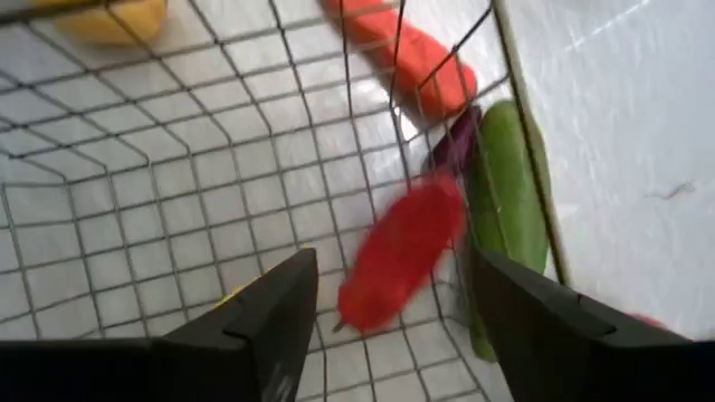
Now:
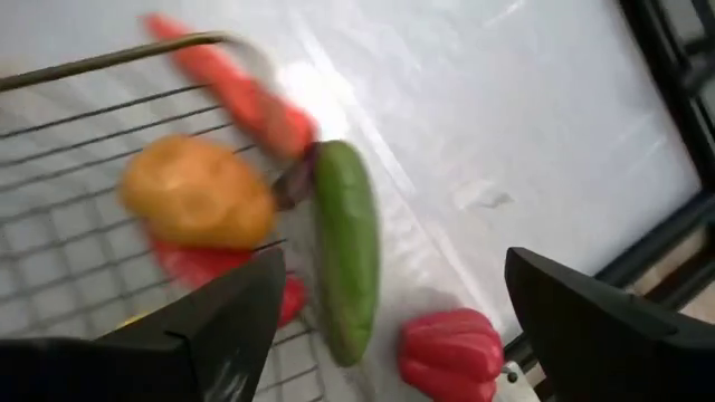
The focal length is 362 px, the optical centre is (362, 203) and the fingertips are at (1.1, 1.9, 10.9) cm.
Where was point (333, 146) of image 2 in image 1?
[505, 103]
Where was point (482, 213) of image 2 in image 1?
[655, 204]
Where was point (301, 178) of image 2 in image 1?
[462, 138]
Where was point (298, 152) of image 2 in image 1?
[460, 110]
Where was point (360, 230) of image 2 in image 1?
[524, 205]
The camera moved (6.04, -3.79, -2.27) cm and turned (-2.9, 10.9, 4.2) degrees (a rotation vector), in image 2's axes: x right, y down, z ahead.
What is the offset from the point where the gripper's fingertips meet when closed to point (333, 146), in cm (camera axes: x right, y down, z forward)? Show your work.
In image 1: (505, 103)
Lens distortion: small
With the camera's turn undone = (505, 103) rotated by (2.9, -10.9, -4.2) degrees = (424, 81)
Shift in x = 424 - 333 = 91 px
Pixels from centre = 424 - 362 = 62 px
Depth = (focal length × move right - pixels from centre × move ahead) / shift = (362 × 6.04 - 62 × (-2.27)) / 91 = (2186.48 - (-140.74)) / 91 = 2327.22 / 91 = 25.6 cm
Right of the camera = (x - centre x) × depth / focal length = (333 - 362) × 25.6 / 362 = -2.1 cm
Down from the camera = (y - centre y) × depth / focal length = (146 - 203) × 25.6 / 362 = -4.0 cm
From the fingertips = (right, down, depth) - fingertips = (-2.1, -4.0, 25.6) - (1.1, 1.9, 10.9) = (-3.2, -5.9, 14.7) cm
If I closed now, would that point be between the fingertips? no
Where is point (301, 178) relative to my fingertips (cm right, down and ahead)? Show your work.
In image 1: (462, 138)
Lens distortion: small
With the camera's turn undone = (462, 138) rotated by (2.9, -10.9, -4.2) degrees = (386, 117)
Shift in x = 386 - 301 = 85 px
Pixels from centre = 386 - 362 = 24 px
Depth = (focal length × move right - pixels from centre × move ahead) / shift = (362 × 6.04 - 24 × (-2.27)) / 85 = (2186.48 - (-54.48)) / 85 = 2240.96 / 85 = 26.4 cm
Right of the camera = (x - centre x) × depth / focal length = (301 - 362) × 26.4 / 362 = -4.4 cm
Down from the camera = (y - centre y) × depth / focal length = (178 - 203) × 26.4 / 362 = -1.8 cm
From the fingertips = (right, down, depth) - fingertips = (-4.4, -1.8, 26.4) - (1.1, 1.9, 10.9) = (-5.5, -3.7, 15.5) cm
If I closed now, would that point be between the fingertips? no
